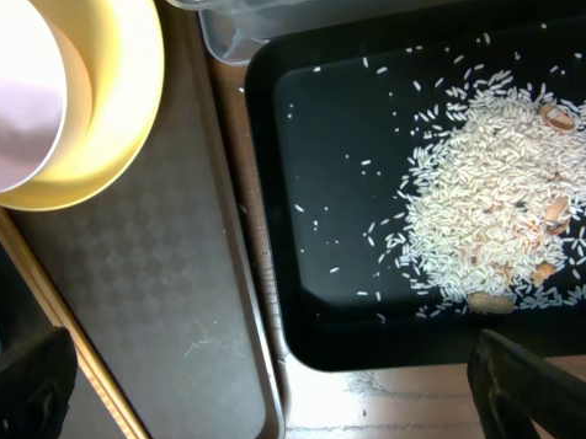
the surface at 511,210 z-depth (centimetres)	24.3
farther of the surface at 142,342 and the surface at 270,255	surface at 142,342
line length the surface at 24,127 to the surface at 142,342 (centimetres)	17.0
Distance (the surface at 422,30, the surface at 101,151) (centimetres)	20.9
